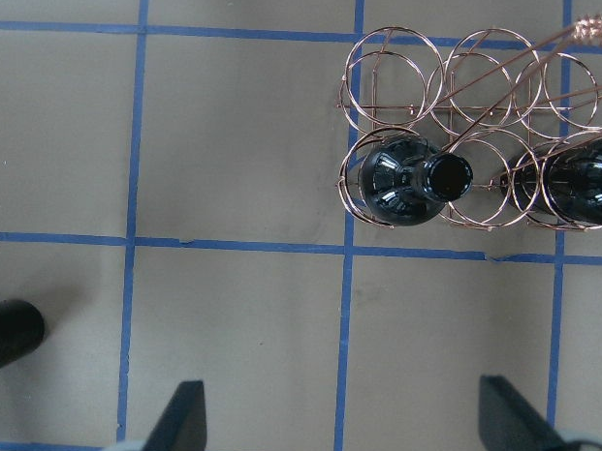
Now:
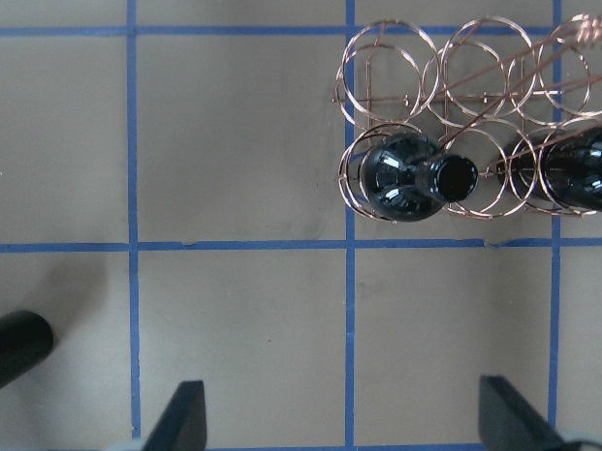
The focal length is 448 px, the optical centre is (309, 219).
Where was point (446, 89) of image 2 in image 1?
[449, 96]
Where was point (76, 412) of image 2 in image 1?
[62, 406]
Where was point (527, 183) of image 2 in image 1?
[530, 195]
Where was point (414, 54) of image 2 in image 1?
[420, 63]
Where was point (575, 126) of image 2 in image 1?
[579, 139]
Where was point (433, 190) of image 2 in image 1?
[427, 189]
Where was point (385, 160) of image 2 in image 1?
[382, 161]
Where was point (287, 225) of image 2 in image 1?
[285, 227]
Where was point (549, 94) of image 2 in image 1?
[556, 109]
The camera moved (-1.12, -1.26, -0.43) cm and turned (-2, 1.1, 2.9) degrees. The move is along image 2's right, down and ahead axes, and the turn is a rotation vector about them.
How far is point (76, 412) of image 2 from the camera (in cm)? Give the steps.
Same point in image 1: (62, 406)
Lens distortion: small
Corrected for the turn = (62, 406) rotated by (2, -1.1, -2.9) degrees = (64, 402)
Disparity in x = 64 - 76 = -12 px
Pixels from centre = 64 - 309 = -245 px
Depth = (focal length · move right - pixels from centre · move ahead) / disparity = (448 · (-1.12) - (-245) · (-0.43)) / (-12) = (-501.76 - 105.35) / (-12) = -607.11 / (-12) = 50.6 cm
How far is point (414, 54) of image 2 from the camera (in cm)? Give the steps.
Same point in image 1: (420, 63)
Lens distortion: small
Corrected for the turn = (420, 63) rotated by (2, -1.1, -2.9) degrees = (404, 41)
Disparity in y = 41 - 54 = -13 px
Pixels from centre = 41 - 219 = -178 px
Depth = (focal length · move down - pixels from centre · move ahead) / disparity = (448 · (-1.26) - (-178) · (-0.43)) / (-13) = (-564.48 - 76.54) / (-13) = -641.02 / (-13) = 49.3 cm
